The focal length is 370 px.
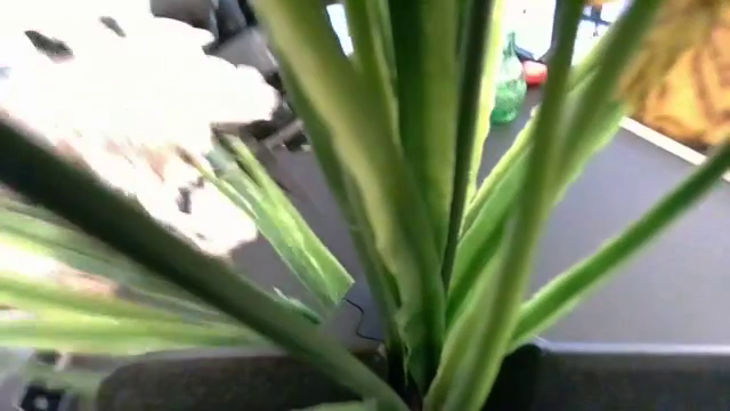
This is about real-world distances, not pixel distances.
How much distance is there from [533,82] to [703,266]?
42.0 cm

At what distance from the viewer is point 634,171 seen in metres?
0.447

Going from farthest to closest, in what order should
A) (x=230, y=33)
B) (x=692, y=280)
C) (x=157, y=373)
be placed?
(x=692, y=280) → (x=230, y=33) → (x=157, y=373)

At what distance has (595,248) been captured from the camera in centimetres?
37.6

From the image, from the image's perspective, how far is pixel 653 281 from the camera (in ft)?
1.109

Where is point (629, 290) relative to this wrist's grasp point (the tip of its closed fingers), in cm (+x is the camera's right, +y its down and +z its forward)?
(22.5, 5.9, 22.6)

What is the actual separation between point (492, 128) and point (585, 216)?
0.214 meters

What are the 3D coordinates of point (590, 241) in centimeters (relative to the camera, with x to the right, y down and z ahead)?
(22.8, 3.7, 38.4)

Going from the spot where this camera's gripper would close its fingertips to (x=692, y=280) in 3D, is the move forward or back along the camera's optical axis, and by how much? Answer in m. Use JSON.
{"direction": "forward", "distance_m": 0.223}

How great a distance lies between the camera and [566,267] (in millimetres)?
364

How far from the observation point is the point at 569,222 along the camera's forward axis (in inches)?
16.06

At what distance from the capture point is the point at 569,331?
0.318m

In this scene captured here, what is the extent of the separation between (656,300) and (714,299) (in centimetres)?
4.4

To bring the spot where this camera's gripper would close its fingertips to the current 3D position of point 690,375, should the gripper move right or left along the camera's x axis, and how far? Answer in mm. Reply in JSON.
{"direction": "right", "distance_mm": 22}

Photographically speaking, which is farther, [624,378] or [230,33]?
[230,33]

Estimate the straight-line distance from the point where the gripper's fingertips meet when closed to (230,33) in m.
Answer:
0.247

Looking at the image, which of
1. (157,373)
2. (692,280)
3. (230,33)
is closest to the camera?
(157,373)

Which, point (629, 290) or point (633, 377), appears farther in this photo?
point (629, 290)

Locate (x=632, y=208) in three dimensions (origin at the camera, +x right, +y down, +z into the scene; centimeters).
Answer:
(28.9, 0.2, 40.6)

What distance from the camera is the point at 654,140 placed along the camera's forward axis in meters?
0.480

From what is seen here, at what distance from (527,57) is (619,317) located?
563 millimetres

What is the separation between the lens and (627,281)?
343 millimetres

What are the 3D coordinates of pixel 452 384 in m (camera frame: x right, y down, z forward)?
(0.014, 0.031, 0.063)

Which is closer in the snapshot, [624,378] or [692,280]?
[624,378]

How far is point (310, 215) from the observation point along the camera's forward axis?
1.612ft

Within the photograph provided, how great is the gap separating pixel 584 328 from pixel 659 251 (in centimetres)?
12.4
